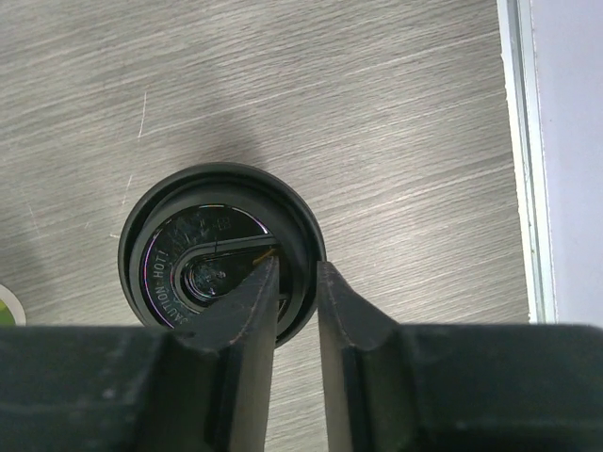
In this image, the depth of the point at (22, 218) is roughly 24 cm.
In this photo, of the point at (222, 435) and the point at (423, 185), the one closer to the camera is the point at (222, 435).
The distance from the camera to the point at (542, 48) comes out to 25 cm.
